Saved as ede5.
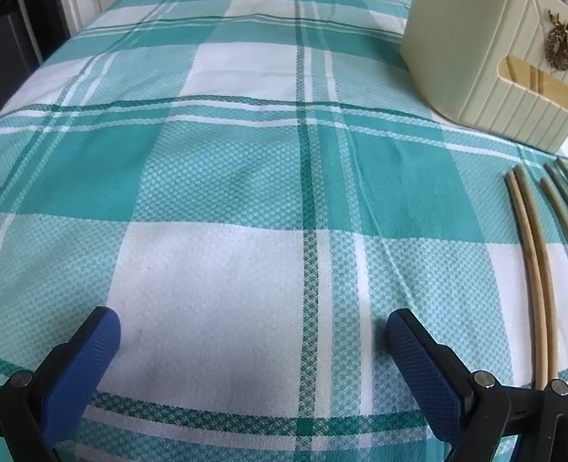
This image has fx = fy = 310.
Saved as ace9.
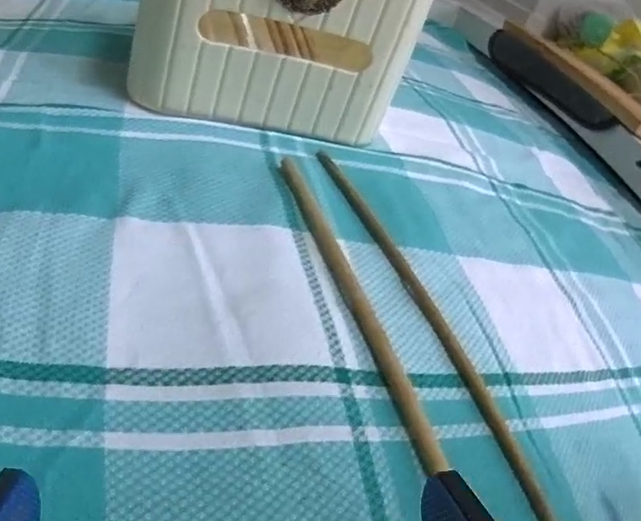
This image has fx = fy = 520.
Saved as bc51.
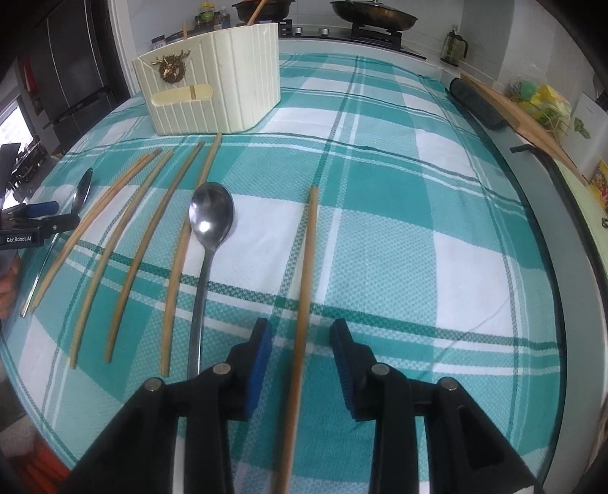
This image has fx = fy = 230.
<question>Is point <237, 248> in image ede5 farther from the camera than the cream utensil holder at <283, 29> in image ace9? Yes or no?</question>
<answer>No</answer>
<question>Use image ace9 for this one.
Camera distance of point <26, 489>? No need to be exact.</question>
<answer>Approx. 92 mm</answer>
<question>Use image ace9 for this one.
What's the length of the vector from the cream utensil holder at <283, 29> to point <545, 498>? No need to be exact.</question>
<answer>Approx. 251 mm</answer>
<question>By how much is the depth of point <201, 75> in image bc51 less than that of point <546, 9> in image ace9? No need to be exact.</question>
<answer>753 mm</answer>
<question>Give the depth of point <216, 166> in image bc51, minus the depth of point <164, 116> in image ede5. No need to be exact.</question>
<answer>27 mm</answer>
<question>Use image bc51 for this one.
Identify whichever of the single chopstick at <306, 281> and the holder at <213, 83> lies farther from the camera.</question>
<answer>The holder</answer>
